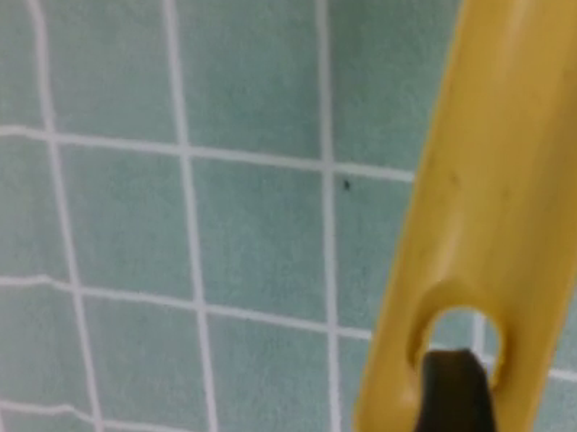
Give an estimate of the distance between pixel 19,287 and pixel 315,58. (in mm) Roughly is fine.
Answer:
136 mm
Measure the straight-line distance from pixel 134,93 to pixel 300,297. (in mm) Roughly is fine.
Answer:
76 mm
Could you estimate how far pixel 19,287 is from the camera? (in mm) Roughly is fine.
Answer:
300 mm
